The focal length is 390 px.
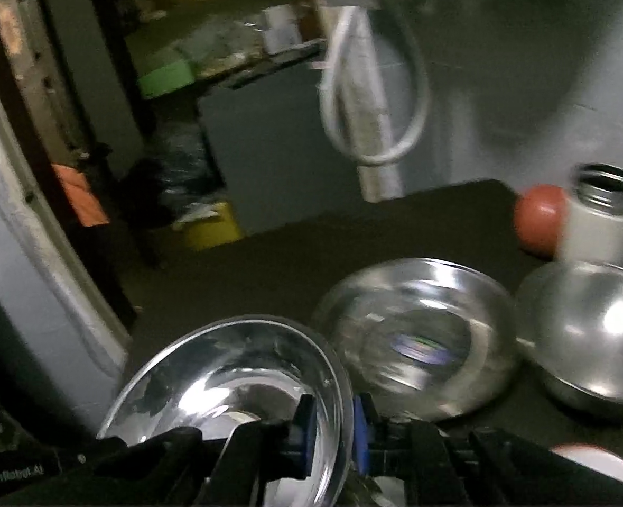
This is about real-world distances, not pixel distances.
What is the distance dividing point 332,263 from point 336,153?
72.1cm

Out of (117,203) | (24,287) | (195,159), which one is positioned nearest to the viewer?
(24,287)

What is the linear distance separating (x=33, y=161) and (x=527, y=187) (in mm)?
935

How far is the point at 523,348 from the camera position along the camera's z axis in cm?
21.3

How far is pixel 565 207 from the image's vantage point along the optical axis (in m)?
0.294

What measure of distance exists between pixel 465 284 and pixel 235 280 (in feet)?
0.802

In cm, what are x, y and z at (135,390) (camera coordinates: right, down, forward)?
(-10.0, 7.3, 19.6)

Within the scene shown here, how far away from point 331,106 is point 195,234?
4.074ft

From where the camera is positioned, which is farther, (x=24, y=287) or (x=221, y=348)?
(x=24, y=287)

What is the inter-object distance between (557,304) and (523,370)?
5.4 cm

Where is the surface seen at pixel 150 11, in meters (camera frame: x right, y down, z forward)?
(-0.769, -1.172, 1.509)

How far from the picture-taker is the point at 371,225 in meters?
0.455

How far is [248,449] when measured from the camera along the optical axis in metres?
0.077

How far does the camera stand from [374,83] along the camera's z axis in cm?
64.6

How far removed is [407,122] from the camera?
0.676 metres

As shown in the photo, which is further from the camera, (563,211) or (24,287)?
(24,287)

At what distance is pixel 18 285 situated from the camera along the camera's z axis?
2.463 feet

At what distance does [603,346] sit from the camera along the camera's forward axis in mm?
215

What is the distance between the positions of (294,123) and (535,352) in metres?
0.928

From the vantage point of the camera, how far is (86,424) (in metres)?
1.019

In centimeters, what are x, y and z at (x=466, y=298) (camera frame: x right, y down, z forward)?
(12.4, 3.4, 29.8)

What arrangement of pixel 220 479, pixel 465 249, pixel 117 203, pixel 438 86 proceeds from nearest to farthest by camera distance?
pixel 220 479, pixel 465 249, pixel 438 86, pixel 117 203

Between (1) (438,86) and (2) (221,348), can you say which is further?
(1) (438,86)
